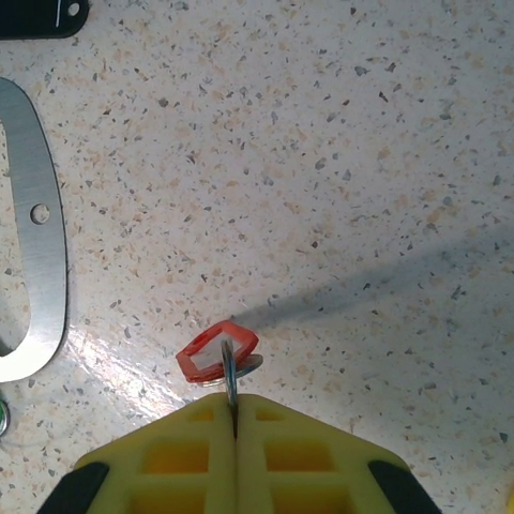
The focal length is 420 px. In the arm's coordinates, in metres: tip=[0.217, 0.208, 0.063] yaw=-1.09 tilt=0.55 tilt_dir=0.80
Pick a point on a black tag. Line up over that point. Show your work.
Black tag: at (11, 18)
Where the gripper would land: (265, 370)
Error right in the image ≈ -0.100 m
Error up in the image ≈ 0.139 m
Image right, in the arm's axes = (cos(yaw), sin(yaw)) = (cos(-1.09), sin(-1.09)) = (0.462, -0.887)
Image up, in the arm's axes = (-sin(yaw), cos(yaw)) = (0.887, 0.462)
Move = error right · image right + error up · image up = -0.100 · (0.462, -0.887) + 0.139 · (0.887, 0.462) = (0.077, 0.153) m
Target = tip + move = (0.217, 0.208) + (0.077, 0.153) = (0.294, 0.361) m
Length of the move = √(0.077² + 0.153²) = 0.171 m
Already lined up (within 0.02 m)? 0.171 ≥ 0.02, so no
